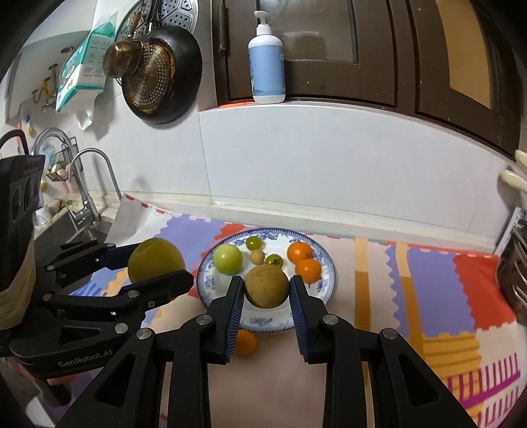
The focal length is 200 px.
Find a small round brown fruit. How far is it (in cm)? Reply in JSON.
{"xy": [266, 287], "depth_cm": 10.9}
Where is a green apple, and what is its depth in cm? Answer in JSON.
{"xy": [227, 258], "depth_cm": 30.7}
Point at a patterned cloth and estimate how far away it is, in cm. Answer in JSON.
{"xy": [428, 280], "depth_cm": 27.0}
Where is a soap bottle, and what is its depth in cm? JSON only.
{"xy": [266, 66], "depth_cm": 25.7}
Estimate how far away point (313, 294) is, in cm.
27.7
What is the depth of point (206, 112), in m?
0.33
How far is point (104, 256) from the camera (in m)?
0.12
